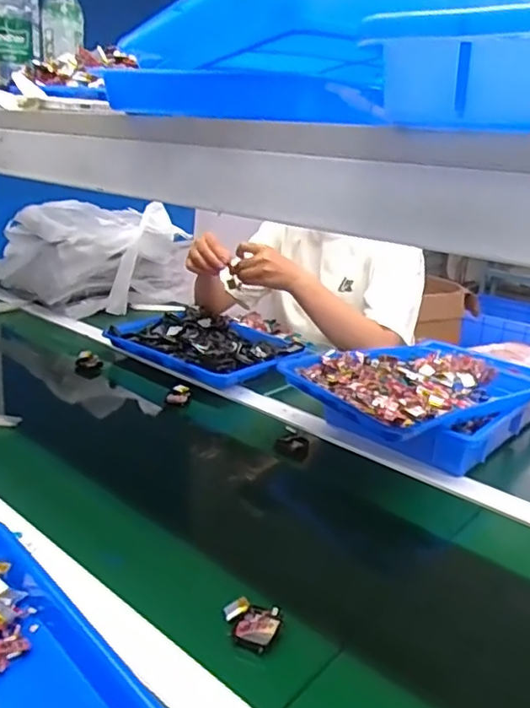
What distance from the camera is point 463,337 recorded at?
8.772ft

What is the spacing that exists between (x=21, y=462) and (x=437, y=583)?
98.1 centimetres

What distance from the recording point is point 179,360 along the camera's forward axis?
0.990 meters

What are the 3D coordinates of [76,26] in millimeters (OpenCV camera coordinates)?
(-283, -489, 897)

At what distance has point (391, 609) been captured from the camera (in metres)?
1.161

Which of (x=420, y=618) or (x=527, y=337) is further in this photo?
(x=527, y=337)

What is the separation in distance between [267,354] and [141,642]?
1.658ft

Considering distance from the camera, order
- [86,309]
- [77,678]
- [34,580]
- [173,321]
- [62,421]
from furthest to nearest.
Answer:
[62,421], [86,309], [173,321], [34,580], [77,678]

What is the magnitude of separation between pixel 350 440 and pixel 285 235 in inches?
22.80

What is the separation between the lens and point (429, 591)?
1.148 meters

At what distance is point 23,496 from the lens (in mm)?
1569

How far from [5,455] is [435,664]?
3.354 ft

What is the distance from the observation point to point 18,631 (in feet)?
1.665

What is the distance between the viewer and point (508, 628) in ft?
3.621

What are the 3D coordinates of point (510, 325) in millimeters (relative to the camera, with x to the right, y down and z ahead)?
(1086, -129, 2731)

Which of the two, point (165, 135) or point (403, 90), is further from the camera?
point (165, 135)

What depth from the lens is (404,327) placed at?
1133 millimetres

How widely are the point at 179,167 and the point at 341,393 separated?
18.95 inches

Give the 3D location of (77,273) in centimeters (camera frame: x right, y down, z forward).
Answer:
(-39.2, -16.8, 128.0)

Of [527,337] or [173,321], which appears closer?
[173,321]

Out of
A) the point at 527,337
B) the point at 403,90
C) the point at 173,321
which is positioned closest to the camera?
the point at 403,90

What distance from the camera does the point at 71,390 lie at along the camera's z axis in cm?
132.8

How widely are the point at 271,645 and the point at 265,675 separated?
0.083 ft
